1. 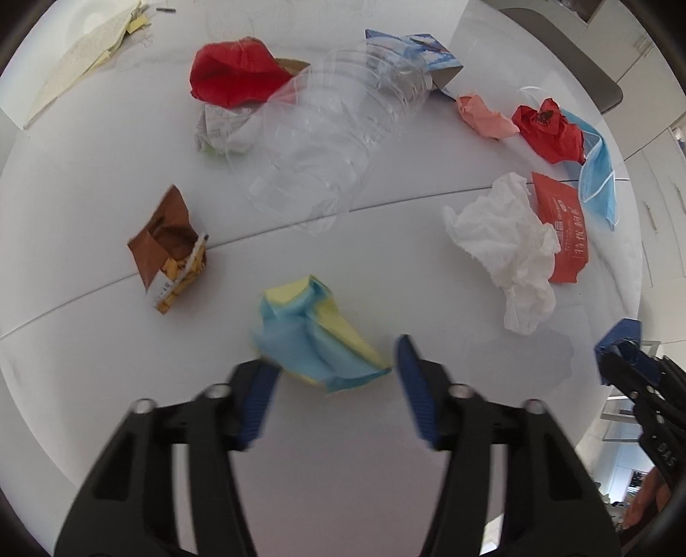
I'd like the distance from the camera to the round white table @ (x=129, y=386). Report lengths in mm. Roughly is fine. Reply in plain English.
The round white table @ (x=129, y=386) is at a depth of 112 mm.
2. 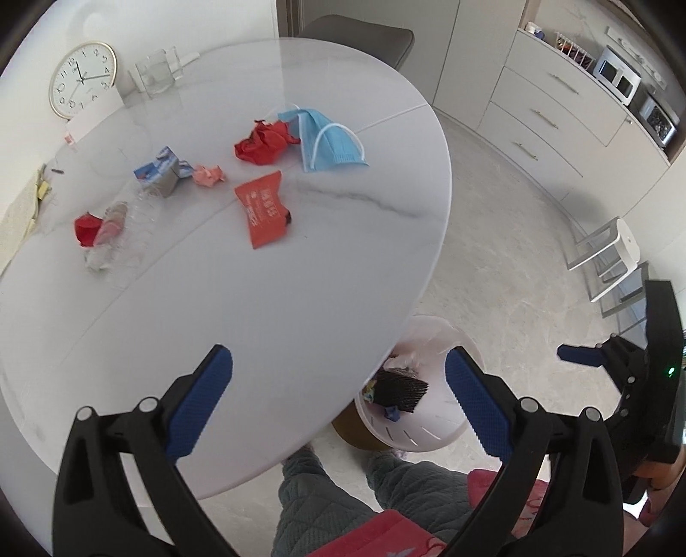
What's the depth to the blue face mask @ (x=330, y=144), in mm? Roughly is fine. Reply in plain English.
The range from the camera to the blue face mask @ (x=330, y=144) is 288 mm.
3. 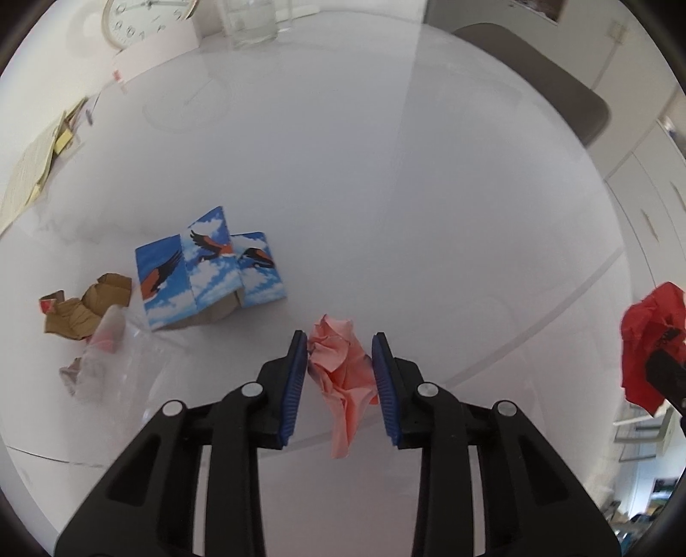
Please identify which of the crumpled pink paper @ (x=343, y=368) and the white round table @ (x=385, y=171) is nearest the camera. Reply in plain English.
From the camera's viewpoint, the closer of the crumpled pink paper @ (x=343, y=368) and the white round table @ (x=385, y=171) is the crumpled pink paper.
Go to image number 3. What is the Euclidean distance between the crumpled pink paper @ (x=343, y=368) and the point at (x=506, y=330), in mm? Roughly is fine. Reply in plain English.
The direct distance between the crumpled pink paper @ (x=343, y=368) and the point at (x=506, y=330) works out to 121 mm.
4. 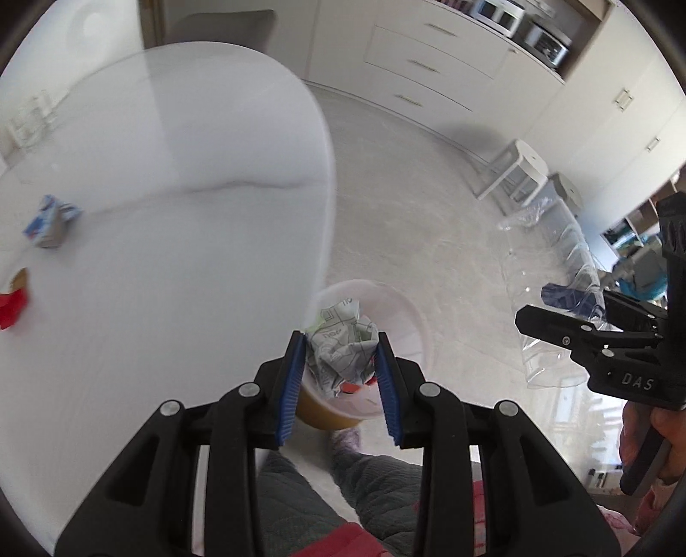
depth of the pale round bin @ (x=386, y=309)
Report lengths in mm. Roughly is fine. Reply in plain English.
The distance from the camera to the pale round bin @ (x=386, y=309) is 531 mm.
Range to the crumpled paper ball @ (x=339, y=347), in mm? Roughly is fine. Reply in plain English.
The crumpled paper ball @ (x=339, y=347) appears at a camera distance of 114 mm.
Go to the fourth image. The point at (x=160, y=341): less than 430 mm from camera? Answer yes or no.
yes
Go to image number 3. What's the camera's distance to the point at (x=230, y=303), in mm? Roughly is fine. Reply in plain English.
The range from the camera to the point at (x=230, y=303) is 131 mm.
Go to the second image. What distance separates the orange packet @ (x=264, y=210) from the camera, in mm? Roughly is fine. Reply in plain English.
The distance between the lens and the orange packet @ (x=264, y=210) is 255 mm.
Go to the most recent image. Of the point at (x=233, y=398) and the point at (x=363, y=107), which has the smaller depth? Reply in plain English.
Comparing how far the point at (x=233, y=398) and the point at (x=363, y=107) are from the camera, the nearer is the point at (x=233, y=398).
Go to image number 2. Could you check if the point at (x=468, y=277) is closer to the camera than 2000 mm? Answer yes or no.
yes
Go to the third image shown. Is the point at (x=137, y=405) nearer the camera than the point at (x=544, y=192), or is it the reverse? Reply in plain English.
Between the point at (x=544, y=192) and the point at (x=137, y=405), the nearer to the camera turns out to be the point at (x=137, y=405).
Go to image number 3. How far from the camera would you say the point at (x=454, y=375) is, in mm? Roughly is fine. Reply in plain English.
Looking through the camera, the point at (x=454, y=375) is about 142 mm away.
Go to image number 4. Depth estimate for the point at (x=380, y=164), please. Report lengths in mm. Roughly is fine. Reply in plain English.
The picture puts the point at (x=380, y=164) at a depth of 1389 mm.
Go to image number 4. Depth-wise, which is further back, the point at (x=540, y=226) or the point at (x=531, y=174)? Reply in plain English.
Comparing the point at (x=540, y=226) with the point at (x=531, y=174), the object at greater depth is the point at (x=531, y=174).
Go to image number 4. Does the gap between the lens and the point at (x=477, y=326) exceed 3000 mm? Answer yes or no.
no
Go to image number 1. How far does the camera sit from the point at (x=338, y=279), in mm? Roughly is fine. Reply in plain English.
Along the camera's viewing axis, the point at (x=338, y=279) is 135 mm out.
